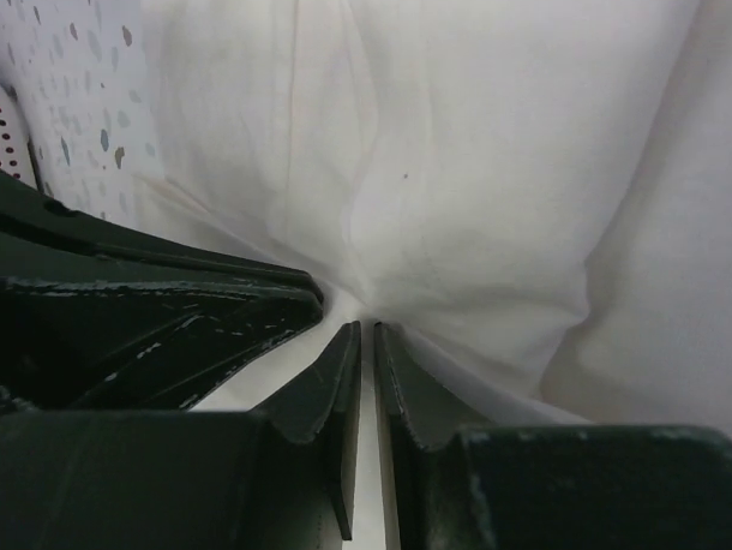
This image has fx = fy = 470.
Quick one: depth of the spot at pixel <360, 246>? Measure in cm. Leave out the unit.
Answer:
14.2
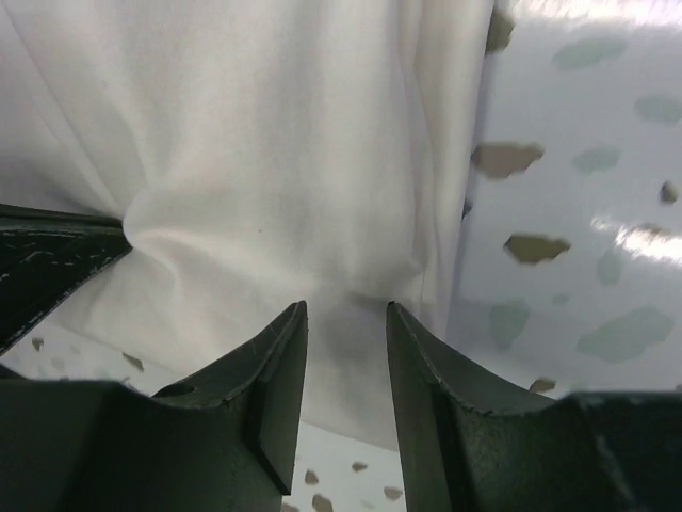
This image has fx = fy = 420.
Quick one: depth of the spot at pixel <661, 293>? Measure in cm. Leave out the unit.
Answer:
12.5
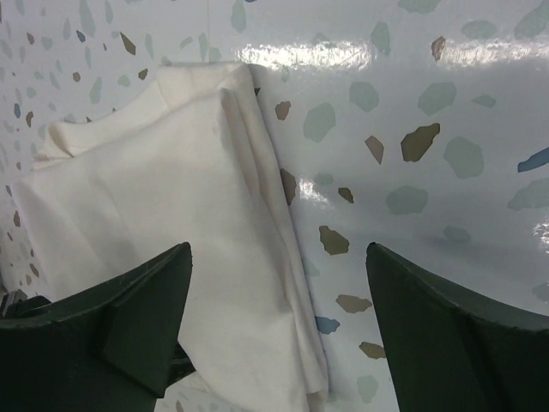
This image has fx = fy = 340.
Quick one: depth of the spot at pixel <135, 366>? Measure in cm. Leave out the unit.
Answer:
9.2
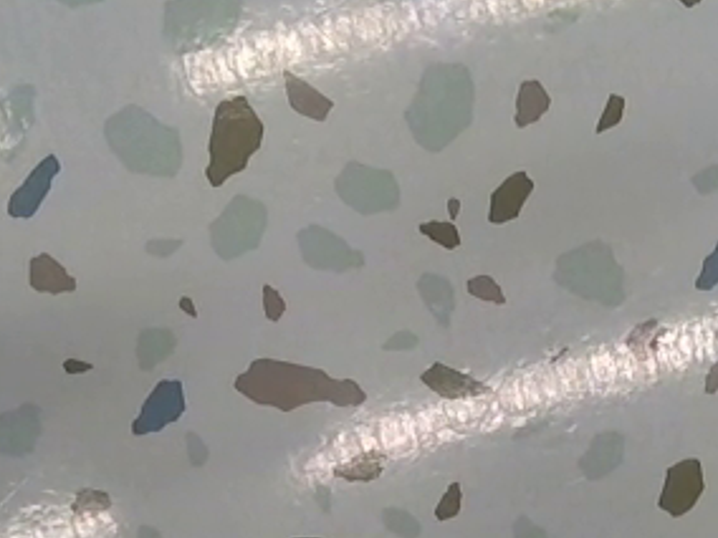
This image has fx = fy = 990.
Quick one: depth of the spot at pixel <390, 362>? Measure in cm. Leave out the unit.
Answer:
24.2
